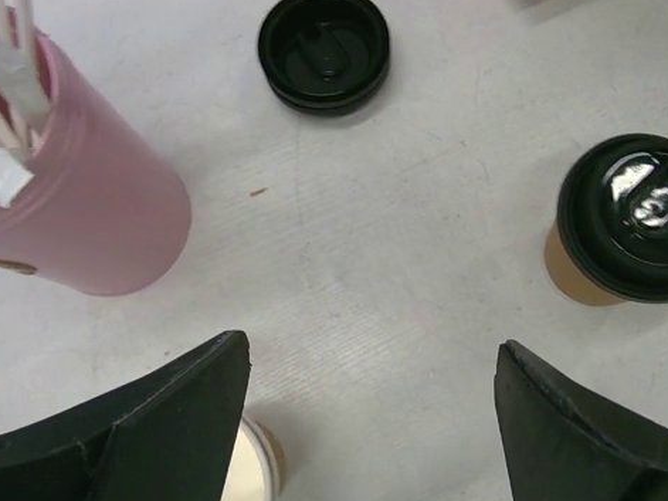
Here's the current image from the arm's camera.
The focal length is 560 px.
* **the lidless brown cup at x=238, y=498 horizontal offset from tool tip:** left 8.3 cm
* **jaw tip to the takeout coffee at x=641, y=216 distance:** 18.1 cm
* **TCP to the lidless brown cup at x=238, y=498 along tool axis:** 2.6 cm
